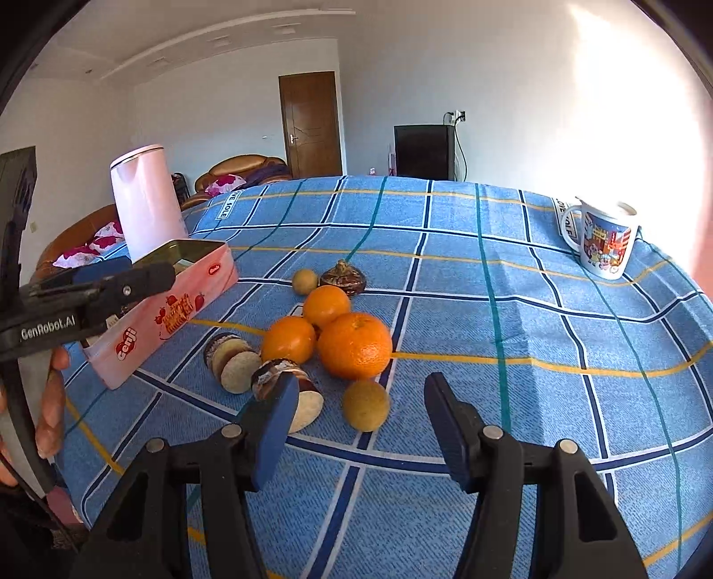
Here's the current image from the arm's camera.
1. Report the depth value at point (564, 196).
about 86.5 centimetres
2. Give me the range from the camera to the checked cloth at (512, 312).
about 20.9 centimetres
3. How far back from the lens is the small brown fruit at (366, 404)?
about 13.6 centimetres
4. Between point (366, 405) and point (405, 144), which is at greater depth?
point (405, 144)
5. whats closer to the camera point (344, 120) or point (147, 291)
point (147, 291)
